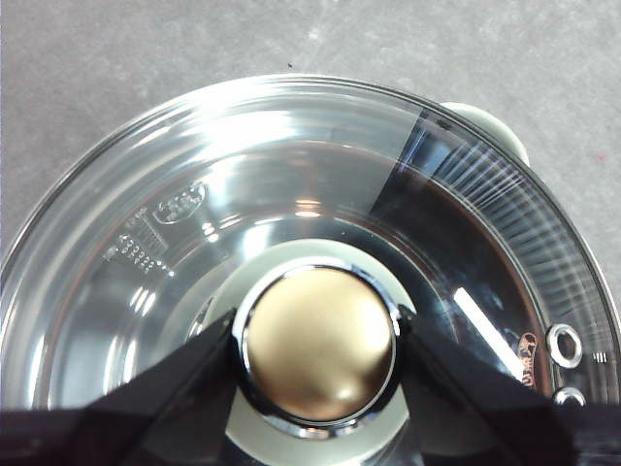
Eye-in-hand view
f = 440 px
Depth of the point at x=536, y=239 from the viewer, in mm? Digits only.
181
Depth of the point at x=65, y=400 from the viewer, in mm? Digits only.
160
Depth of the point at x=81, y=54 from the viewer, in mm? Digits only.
367
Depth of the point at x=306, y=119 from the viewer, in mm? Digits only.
186
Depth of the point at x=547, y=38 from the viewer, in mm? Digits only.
410
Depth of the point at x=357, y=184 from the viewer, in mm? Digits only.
199
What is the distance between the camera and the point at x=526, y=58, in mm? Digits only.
400
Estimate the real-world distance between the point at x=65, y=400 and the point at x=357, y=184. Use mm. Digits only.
142
